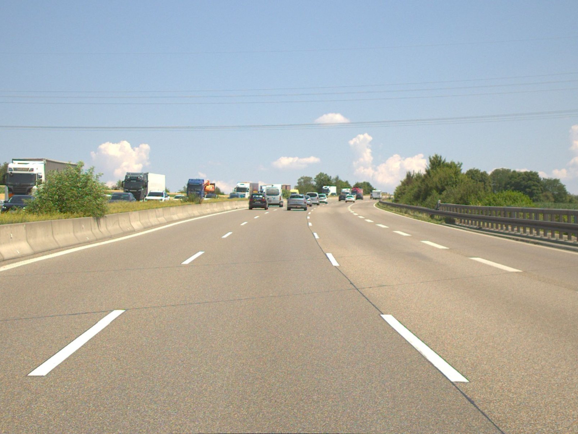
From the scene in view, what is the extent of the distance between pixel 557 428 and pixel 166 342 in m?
5.52

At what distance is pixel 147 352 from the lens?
39.7ft

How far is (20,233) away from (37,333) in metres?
16.3

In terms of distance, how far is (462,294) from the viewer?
2027 cm

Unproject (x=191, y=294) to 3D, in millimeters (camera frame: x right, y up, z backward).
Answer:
(-1522, -1203, -19285)

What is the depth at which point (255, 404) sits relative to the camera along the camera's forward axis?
9.17 m

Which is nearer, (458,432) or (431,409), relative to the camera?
(458,432)

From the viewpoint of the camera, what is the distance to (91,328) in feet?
46.6

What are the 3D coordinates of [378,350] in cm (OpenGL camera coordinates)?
(90, -134, -1247)

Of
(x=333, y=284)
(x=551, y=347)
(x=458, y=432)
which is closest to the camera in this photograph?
(x=458, y=432)

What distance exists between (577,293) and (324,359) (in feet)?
32.9

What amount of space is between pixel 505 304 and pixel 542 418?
9737mm

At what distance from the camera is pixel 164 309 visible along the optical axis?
16866 mm

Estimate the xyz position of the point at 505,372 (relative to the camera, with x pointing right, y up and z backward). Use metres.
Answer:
(1.94, -1.38, -11.10)

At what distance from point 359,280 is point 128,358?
12145mm

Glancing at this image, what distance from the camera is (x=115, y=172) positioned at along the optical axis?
44015 mm

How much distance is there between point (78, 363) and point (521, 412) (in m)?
4.27

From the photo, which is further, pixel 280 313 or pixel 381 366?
pixel 280 313

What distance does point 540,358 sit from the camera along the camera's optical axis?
12238 millimetres

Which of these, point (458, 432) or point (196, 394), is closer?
point (458, 432)

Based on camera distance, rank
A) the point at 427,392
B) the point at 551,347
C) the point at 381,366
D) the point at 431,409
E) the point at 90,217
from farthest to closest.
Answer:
the point at 90,217, the point at 551,347, the point at 381,366, the point at 427,392, the point at 431,409

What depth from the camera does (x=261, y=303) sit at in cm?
1797

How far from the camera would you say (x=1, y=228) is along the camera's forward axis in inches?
1102
